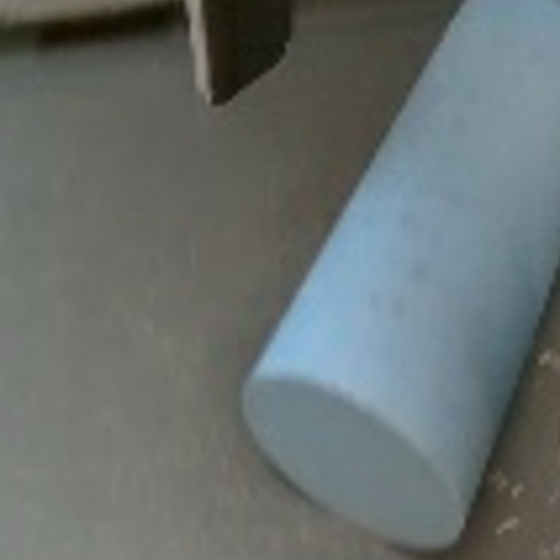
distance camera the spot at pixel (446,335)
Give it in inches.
5.5
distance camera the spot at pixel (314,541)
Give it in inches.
5.9
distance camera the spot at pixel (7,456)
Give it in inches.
6.6
